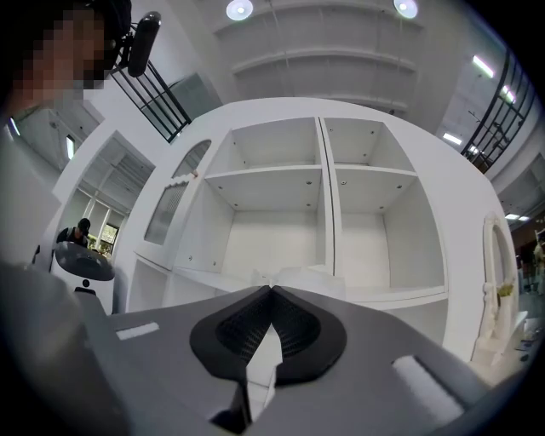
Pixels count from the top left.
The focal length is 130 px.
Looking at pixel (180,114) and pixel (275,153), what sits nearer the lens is pixel (275,153).
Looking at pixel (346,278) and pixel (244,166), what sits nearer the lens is pixel (346,278).
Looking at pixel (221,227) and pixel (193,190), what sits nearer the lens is pixel (193,190).
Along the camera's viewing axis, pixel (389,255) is 37 cm out.
